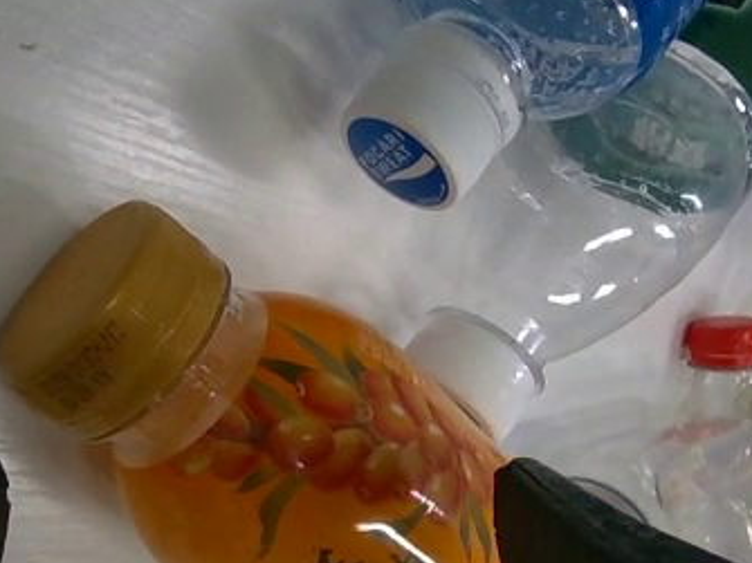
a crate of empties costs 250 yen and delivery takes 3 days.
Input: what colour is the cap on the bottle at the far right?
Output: red
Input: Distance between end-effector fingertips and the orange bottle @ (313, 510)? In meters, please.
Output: ~0.012 m
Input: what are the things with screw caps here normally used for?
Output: they're normally used for holding drinks.
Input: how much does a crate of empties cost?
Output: a crate of empties costs 250 yen.
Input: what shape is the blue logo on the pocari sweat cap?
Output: round, like a circle
